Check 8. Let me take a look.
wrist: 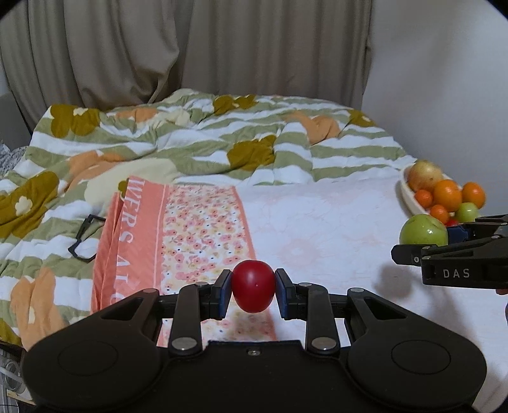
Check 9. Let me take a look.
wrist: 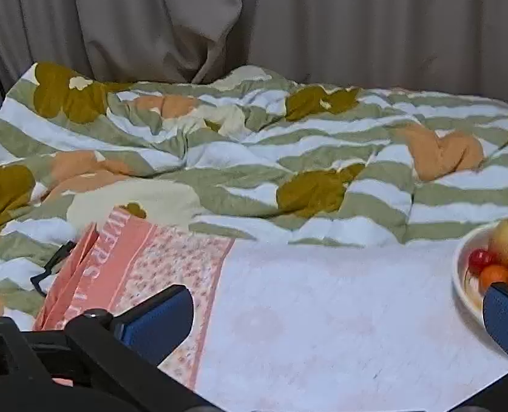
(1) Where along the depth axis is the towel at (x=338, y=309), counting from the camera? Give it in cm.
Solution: About 45.3 cm.
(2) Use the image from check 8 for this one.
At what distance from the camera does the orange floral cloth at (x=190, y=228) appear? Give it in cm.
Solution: It's 28.9 cm away.
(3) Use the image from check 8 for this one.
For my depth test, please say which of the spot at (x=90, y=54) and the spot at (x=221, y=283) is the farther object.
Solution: I think the spot at (x=90, y=54).
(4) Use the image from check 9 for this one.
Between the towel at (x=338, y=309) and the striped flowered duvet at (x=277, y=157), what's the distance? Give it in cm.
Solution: It comes to 64.4 cm.
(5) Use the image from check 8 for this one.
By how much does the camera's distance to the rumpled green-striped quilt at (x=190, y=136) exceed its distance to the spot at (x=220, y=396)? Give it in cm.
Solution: by 70.7 cm
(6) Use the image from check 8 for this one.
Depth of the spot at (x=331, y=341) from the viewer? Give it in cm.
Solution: It's 6.2 cm away.
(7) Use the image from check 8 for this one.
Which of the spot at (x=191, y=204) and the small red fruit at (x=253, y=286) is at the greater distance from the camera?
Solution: Farther: the spot at (x=191, y=204)
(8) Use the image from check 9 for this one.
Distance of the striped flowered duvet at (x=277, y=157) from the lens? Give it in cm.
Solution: Roughly 105.7 cm.
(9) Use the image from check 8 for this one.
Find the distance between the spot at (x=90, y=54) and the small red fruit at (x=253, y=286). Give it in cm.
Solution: ~130.8 cm
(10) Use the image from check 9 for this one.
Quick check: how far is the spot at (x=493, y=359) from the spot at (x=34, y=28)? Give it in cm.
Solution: Straight line: 168.3 cm.
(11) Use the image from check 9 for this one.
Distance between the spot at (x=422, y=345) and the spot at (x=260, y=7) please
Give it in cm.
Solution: Roughly 125.8 cm.
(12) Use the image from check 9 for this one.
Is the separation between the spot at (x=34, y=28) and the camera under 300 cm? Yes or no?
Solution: yes
